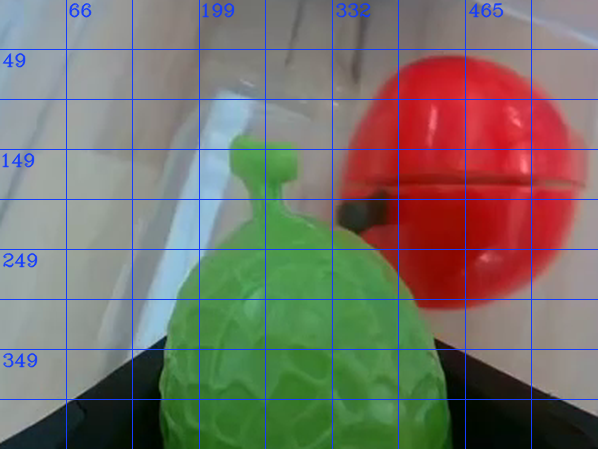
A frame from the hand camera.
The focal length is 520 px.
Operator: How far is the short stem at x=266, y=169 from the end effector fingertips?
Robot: ~4.0 cm
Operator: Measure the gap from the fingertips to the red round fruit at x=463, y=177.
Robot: ~5.2 cm
